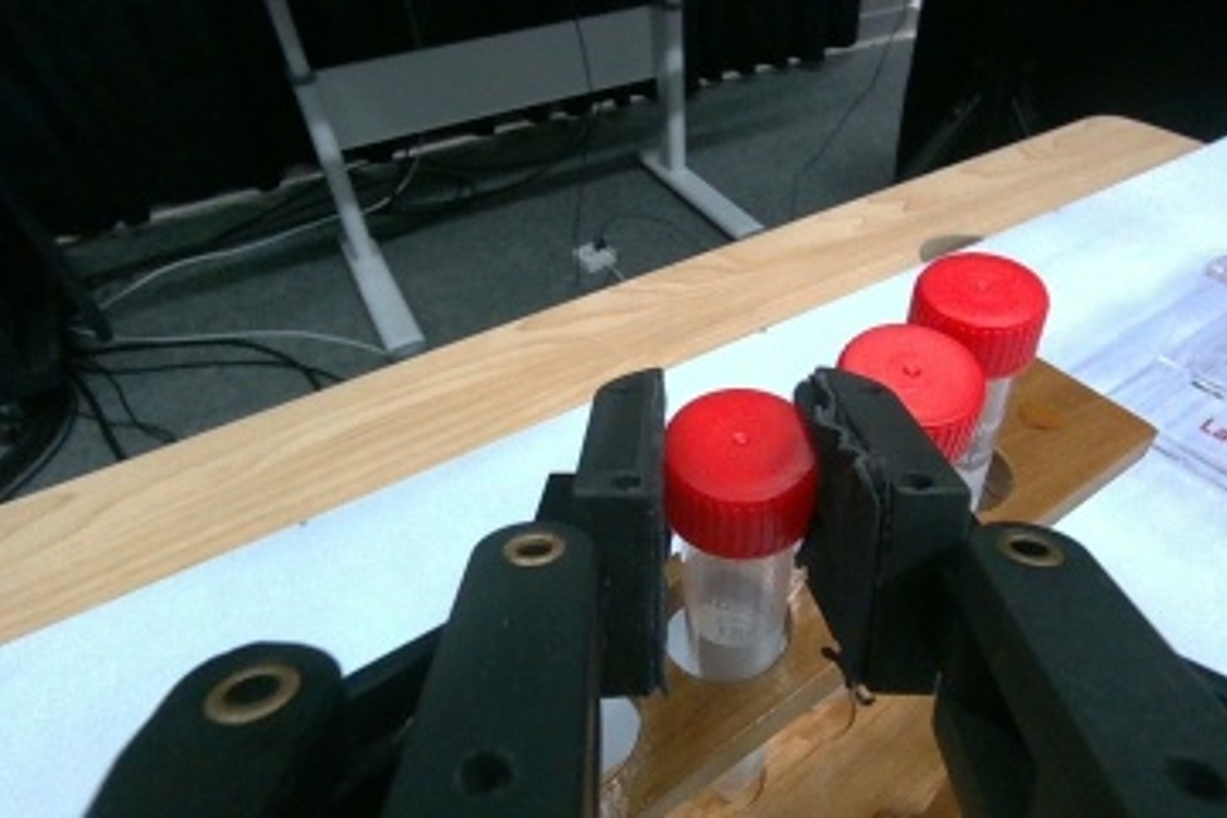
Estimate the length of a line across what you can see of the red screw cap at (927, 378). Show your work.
True size ≈ 1.7 cm
Edge pixels: (869, 329), (976, 419)
Size in the image = √((976 - 869)² + (419 - 329)²) = 140 px
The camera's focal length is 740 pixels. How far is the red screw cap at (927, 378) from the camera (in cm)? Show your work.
Depth = focal length · true size / size in the image = 740 · 1.7 / 140 = 9.0 cm
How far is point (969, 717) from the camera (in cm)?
7.1
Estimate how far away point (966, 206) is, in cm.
45.2
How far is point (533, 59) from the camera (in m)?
1.513
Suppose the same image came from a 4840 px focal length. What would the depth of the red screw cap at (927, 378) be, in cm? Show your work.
Depth = focal length · true size / size in the image = 4840 · 1.7 / 140 = 58.8 cm
